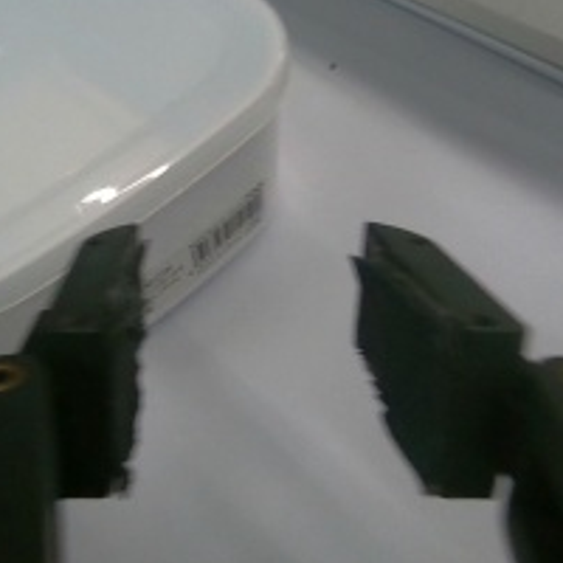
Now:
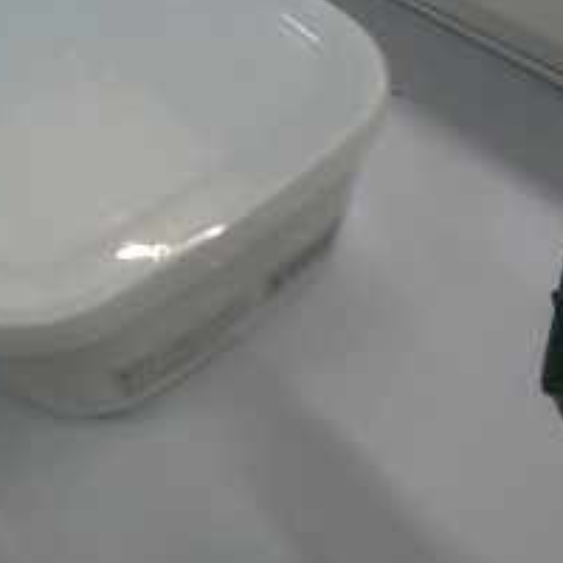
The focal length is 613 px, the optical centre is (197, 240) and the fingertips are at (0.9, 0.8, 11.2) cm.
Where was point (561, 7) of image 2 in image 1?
out of view
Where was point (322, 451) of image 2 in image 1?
[248, 416]
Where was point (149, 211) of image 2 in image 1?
[76, 176]
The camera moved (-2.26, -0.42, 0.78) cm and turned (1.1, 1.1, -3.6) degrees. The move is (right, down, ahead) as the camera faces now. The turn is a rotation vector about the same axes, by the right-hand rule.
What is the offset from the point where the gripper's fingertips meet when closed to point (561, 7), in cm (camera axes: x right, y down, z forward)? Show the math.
In image 1: out of view, so can't triangulate
Estimated depth ≈ 21.1 cm
Right of the camera ≈ 12.7 cm
Down from the camera ≈ -8.1 cm
From the fingertips = (right, down, depth) − fingertips = (12.7, -8.1, 21.1) − (0.9, 0.8, 11.2) = (11.8, -8.9, 9.9) cm
Between the fingers? no
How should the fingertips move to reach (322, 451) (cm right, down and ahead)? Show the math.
In image 1: (248, 416)
Lens distortion: small
Without the rotation = (248, 416) rotated by (-1.1, -1.1, 3.6) degrees = (225, 431)
Shift in x = 225 − 322 = -97 px
Pixels from centre = 225 − 197 = 28 px
Depth = (focal length × move right − pixels from centre × move ahead) ÷ shift = (613 × (-2.26) − 28 × 0.78) ÷ (-97) = (-1385.38 − 21.84) ÷ (-97) = -1407.22 ÷ (-97) = 14.5 cm
Right of the camera = (x − centre x) × depth ÷ focal length = (322 − 197) × 14.5 ÷ 613 = 3.0 cm
Down from the camera = (y − centre y) × depth ÷ focal length = (451 − 240) × 14.5 ÷ 613 = 5.0 cm
From the fingertips = (right, down, depth) − fingertips = (3.0, 5.0, 14.5) − (0.9, 0.8, 11.2) = (2.1, 4.2, 3.3) cm
Between the fingers? no
